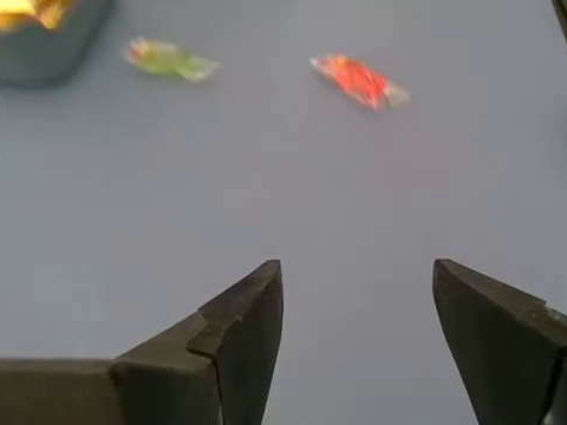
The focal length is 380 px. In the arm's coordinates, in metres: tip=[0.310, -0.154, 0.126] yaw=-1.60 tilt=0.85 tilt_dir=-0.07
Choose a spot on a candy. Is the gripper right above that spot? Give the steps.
Candy: pixel (360, 82)
Going straight down, the gripper lands at: (330, 355)
Offset right in the picture ≈ 0.027 m
Offset up in the picture ≈ 0.207 m
Picture right, in the arm's axes = (cos(yaw), sin(yaw)) = (cos(-1.60), sin(-1.60)) = (-0.029, -1.000)
Picture up, in the arm's axes = (-sin(yaw), cos(yaw)) = (1.000, -0.029)
Move = offset right * picture right + offset up * picture up = 0.027 * (-0.029, -1.000) + 0.207 * (1.000, -0.029) = (0.206, -0.033) m
New position = tip + move = (0.310, -0.154) + (0.206, -0.033) = (0.516, -0.187) m
Length of the move = sqrt(0.206^2 + (-0.033)^2) = 0.209 m
Lined up (within 0.02 m)? 0.209 >= 0.02, so no
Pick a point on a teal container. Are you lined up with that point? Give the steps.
Teal container: pixel (32, 54)
Going straight down, the gripper lands at: (330, 355)
Offset right in the picture ≈ -0.228 m
Offset up in the picture ≈ 0.214 m
Picture right, in the arm's axes = (cos(yaw), sin(yaw)) = (cos(-1.60), sin(-1.60)) = (-0.029, -1.000)
Picture up, in the arm's axes = (-sin(yaw), cos(yaw)) = (1.000, -0.029)
Move = offset right * picture right + offset up * picture up = -0.228 * (-0.029, -1.000) + 0.214 * (1.000, -0.029) = (0.221, 0.222) m
New position = tip + move = (0.310, -0.154) + (0.221, 0.222) = (0.531, 0.068) m
Length of the move = sqrt(0.221^2 + 0.222^2) = 0.313 m
Lined up (within 0.02 m)? 0.313 >= 0.02, so no
